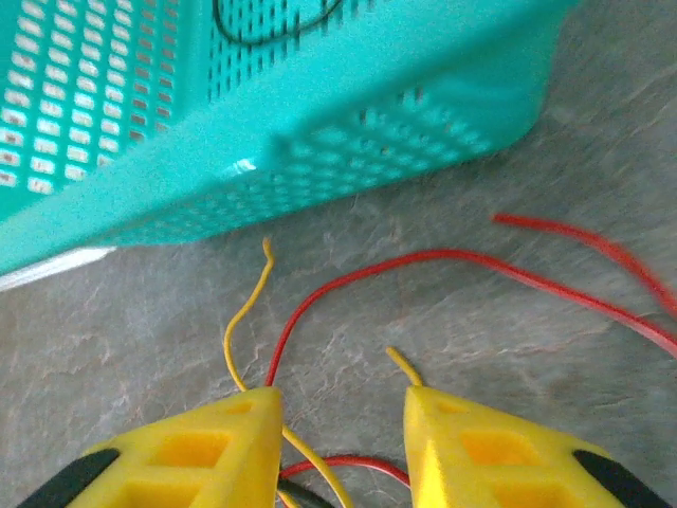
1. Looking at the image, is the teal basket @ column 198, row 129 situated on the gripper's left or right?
left
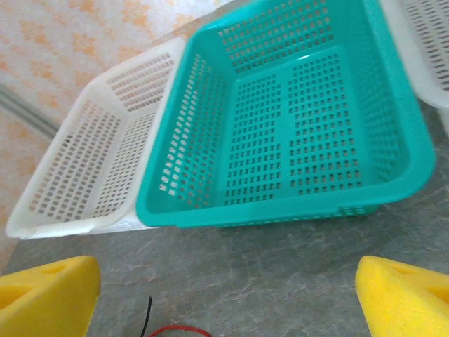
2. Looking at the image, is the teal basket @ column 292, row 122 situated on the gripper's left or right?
right
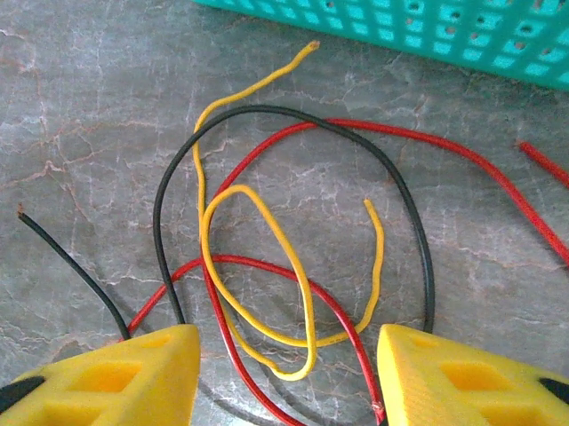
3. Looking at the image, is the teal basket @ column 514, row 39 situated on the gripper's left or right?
right
